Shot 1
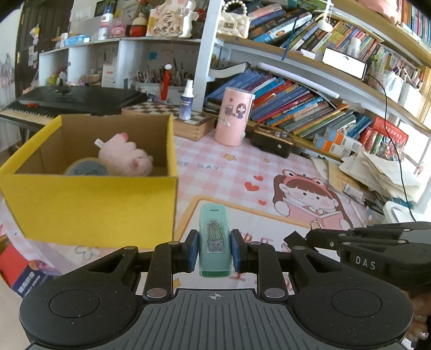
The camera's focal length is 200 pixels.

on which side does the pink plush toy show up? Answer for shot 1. Left
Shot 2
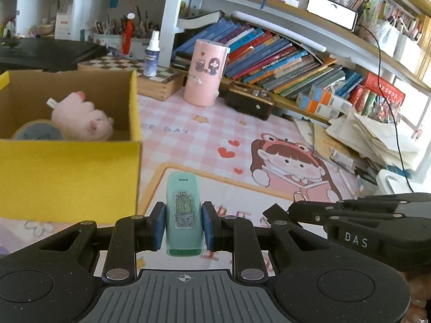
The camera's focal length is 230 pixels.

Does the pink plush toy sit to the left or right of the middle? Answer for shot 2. Left
